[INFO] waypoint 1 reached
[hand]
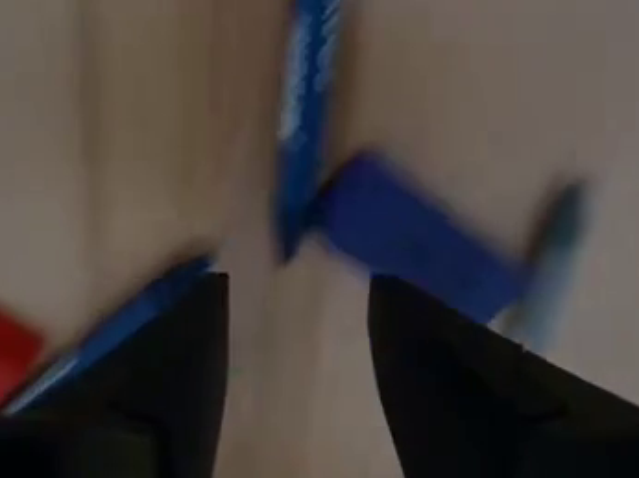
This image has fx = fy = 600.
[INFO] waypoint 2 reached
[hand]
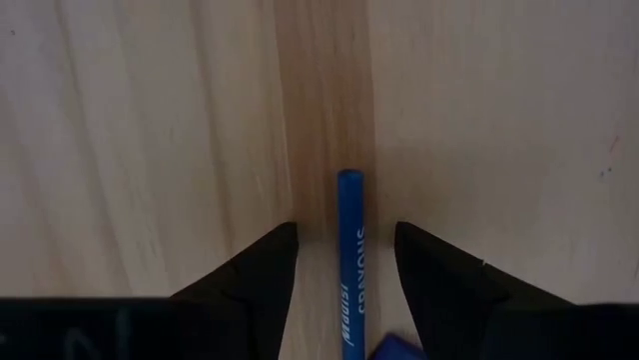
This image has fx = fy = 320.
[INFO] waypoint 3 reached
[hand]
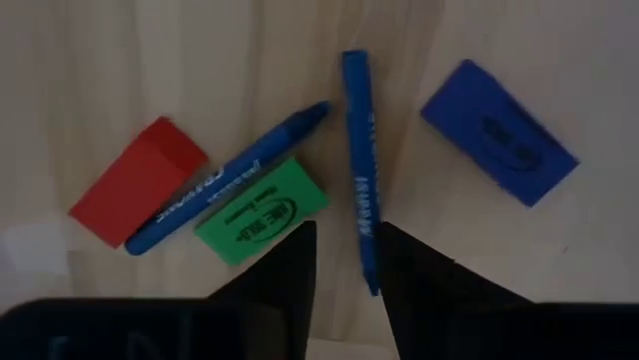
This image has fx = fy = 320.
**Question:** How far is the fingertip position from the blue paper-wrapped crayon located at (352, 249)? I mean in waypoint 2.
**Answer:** 10 millimetres

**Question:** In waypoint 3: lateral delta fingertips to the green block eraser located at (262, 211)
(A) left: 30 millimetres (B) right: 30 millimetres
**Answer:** A

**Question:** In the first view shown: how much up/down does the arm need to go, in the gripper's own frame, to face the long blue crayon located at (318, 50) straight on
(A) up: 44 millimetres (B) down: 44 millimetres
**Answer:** A

